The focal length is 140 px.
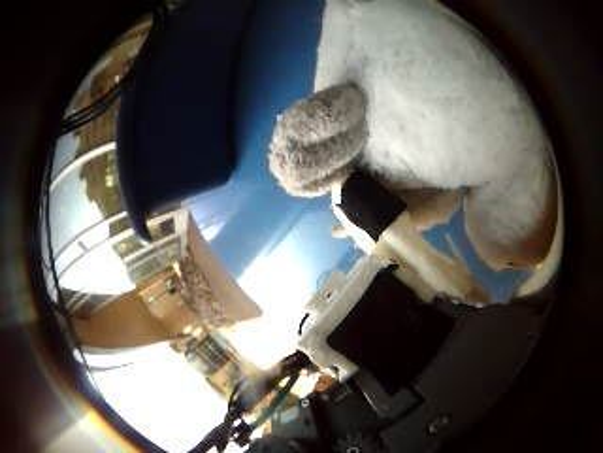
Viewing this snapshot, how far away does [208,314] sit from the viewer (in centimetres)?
453.9

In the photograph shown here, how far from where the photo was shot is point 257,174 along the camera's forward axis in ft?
0.374

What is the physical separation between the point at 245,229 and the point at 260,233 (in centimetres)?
2.4

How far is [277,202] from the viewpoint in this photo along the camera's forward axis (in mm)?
114

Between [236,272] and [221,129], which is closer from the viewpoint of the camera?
[221,129]

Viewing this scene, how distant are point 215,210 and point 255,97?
0.146 metres

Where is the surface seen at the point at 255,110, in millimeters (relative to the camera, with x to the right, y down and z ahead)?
(-35, -88, 91)

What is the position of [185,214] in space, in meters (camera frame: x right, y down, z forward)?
(-2.216, -0.167, 2.297)

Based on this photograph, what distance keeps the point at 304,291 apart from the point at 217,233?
15.3 centimetres

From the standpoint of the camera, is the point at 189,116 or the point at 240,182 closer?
the point at 189,116

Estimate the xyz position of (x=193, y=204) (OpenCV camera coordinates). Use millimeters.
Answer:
(-196, -33, 222)

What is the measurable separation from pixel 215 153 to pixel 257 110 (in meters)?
0.053

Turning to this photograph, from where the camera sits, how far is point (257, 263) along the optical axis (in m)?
0.168

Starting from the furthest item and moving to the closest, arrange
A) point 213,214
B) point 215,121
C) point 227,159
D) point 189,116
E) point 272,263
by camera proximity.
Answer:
1. point 213,214
2. point 272,263
3. point 227,159
4. point 215,121
5. point 189,116

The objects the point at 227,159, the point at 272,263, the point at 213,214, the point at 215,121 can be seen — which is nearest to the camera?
the point at 215,121

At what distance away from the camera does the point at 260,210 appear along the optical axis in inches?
5.04

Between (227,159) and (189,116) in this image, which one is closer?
(189,116)

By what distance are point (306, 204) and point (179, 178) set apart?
0.331ft

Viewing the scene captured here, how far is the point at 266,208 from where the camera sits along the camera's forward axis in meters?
0.123

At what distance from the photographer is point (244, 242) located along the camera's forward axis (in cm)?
16.5

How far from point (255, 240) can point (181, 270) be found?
20.256ft

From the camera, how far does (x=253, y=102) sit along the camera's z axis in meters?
0.089

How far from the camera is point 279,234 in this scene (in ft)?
0.416
